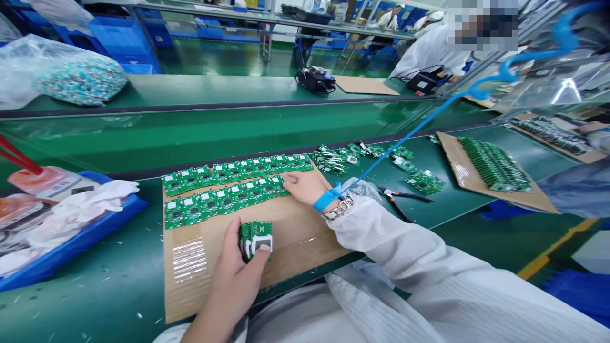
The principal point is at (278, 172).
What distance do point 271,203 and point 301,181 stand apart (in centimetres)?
9.1

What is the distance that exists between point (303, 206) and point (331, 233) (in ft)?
0.278

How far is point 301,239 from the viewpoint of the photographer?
0.906 ft

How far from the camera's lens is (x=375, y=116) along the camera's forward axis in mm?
1486

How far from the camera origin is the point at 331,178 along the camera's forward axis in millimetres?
432

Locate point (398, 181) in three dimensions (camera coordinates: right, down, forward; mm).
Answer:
(358, 37, 450)

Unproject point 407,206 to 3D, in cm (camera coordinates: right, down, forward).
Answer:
(34.8, 12.5, 40.5)

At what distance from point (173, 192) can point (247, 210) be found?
6.32 inches

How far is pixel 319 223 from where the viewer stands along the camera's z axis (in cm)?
30.3

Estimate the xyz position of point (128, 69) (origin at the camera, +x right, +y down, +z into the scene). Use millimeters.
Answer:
(-1025, -933, 1028)

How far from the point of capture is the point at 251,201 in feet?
1.026

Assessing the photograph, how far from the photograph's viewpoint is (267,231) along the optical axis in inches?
8.85

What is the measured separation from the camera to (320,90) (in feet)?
2.377

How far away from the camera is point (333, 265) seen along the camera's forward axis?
0.291 metres

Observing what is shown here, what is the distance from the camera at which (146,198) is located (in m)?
0.320
